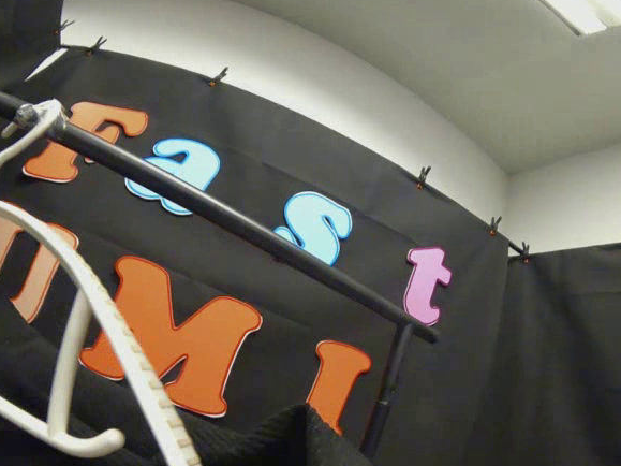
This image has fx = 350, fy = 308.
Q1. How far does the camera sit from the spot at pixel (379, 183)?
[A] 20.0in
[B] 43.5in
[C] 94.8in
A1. [B] 43.5in

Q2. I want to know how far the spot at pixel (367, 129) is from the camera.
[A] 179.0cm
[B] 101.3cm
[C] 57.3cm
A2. [A] 179.0cm

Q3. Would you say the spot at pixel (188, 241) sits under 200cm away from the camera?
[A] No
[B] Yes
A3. [B] Yes

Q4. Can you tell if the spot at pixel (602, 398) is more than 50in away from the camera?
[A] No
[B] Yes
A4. [A] No

